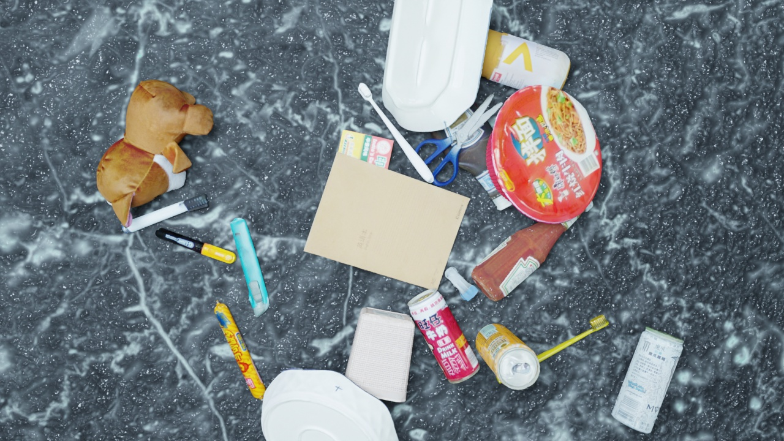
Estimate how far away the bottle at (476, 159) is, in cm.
82.6
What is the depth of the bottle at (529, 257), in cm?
82.5
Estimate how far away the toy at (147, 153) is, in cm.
78.6
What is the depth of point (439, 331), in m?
0.80
